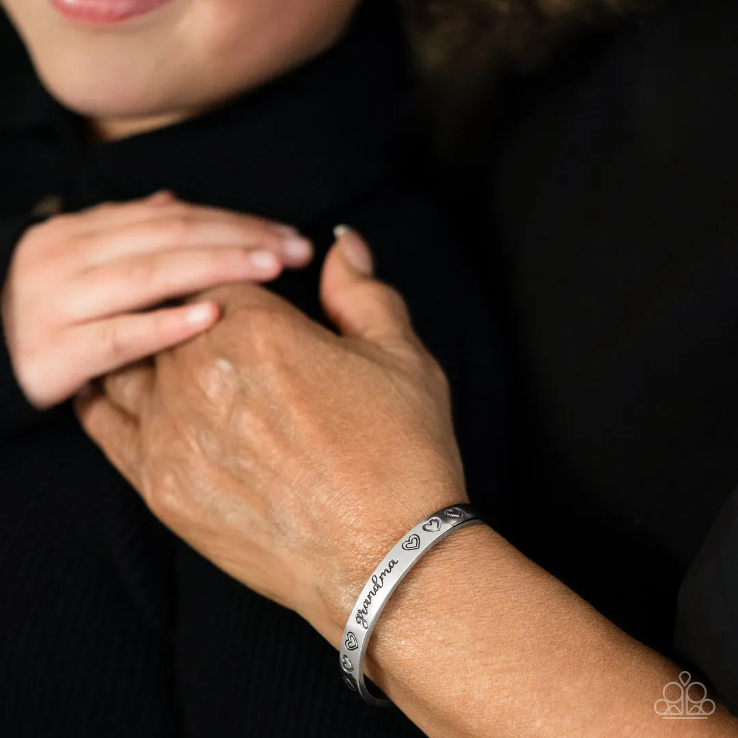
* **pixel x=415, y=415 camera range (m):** 0.353
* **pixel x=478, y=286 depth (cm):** 44.6
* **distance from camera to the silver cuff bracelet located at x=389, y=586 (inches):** 12.5
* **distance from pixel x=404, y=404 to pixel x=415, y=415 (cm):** 0.5
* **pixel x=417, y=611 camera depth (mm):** 321
